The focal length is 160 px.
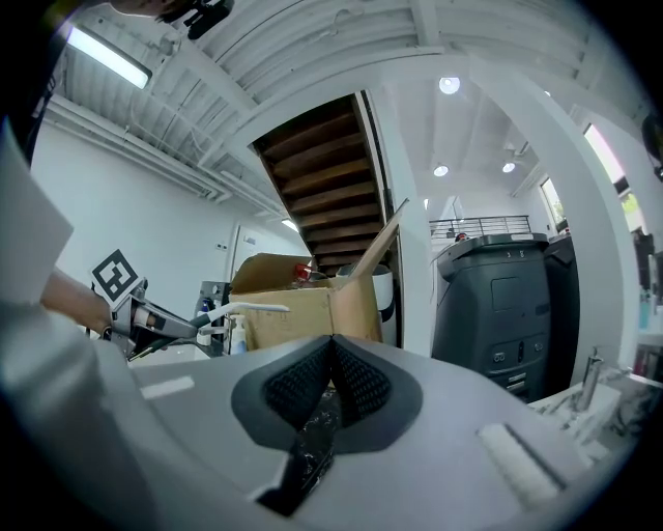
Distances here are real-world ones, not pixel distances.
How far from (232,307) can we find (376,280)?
112.1cm

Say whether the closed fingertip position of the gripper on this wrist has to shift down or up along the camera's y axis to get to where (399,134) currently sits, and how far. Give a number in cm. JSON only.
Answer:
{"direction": "up", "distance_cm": 72.7}

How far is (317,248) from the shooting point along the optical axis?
2611 millimetres

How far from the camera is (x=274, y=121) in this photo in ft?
3.793

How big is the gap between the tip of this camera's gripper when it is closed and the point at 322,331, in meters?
0.295

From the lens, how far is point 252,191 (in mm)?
2168

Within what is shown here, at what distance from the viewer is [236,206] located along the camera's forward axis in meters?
2.681

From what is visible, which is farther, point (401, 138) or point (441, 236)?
point (441, 236)

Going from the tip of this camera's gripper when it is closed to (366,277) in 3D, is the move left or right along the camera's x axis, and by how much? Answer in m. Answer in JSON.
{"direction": "right", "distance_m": 0.156}

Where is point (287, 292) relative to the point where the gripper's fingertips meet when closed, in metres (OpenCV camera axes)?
(-0.117, 0.036, 0.316)

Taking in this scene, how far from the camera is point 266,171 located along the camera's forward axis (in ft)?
5.622

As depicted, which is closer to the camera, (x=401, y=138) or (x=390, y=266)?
(x=401, y=138)

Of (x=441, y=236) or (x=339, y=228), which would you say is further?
(x=441, y=236)

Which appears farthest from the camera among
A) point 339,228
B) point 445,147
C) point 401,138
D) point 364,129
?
point 445,147

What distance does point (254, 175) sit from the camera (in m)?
2.072

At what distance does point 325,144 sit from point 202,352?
1.950 meters

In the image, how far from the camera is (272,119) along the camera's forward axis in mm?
1131

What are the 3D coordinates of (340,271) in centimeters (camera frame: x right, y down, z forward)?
(7.6, 9.3, 144.6)

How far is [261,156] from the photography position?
5.188 ft

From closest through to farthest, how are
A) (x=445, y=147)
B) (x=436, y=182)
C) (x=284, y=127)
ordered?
(x=284, y=127) < (x=445, y=147) < (x=436, y=182)

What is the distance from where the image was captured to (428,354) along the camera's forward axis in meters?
0.451

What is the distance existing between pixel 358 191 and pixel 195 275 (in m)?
2.691

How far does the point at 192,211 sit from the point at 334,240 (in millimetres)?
2352

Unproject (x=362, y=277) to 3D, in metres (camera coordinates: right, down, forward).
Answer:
(0.117, 0.063, 0.602)

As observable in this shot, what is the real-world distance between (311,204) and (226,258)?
183.9 centimetres

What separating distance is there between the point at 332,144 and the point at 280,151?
625 mm

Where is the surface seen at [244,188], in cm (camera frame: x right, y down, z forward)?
(-131.7, -110.3, 207.3)
